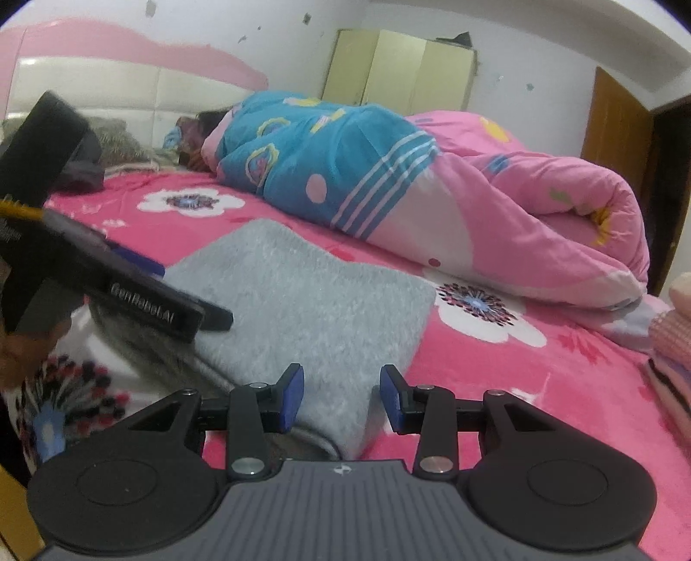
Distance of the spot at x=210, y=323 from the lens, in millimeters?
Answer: Around 202 mm.
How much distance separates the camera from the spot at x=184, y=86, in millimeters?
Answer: Around 1071 mm.
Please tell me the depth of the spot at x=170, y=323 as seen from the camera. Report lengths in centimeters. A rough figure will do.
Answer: It's 15 cm away.
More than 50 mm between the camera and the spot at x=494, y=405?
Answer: yes
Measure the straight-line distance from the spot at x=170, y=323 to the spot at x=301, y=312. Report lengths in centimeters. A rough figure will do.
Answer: Somewhere around 11 cm.
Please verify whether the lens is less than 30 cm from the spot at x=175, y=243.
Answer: no
